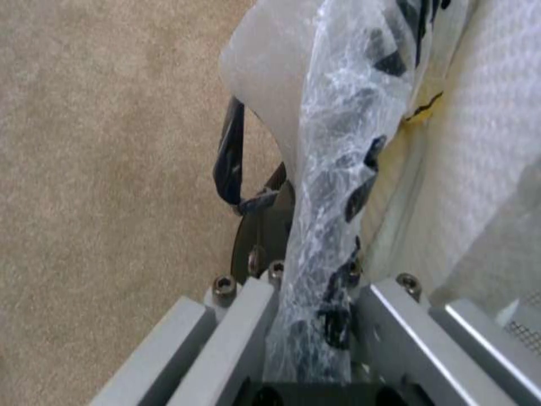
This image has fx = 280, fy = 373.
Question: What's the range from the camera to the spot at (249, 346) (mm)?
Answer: About 75 mm.

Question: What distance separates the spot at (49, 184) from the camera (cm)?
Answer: Estimated at 37.2 cm.

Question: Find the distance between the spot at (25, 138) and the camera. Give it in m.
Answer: 0.383 m from the camera.

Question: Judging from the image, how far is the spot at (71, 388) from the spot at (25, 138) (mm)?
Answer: It comes to 267 mm.

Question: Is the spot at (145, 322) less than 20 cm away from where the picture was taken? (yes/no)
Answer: No

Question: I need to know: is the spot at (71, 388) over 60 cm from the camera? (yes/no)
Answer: No

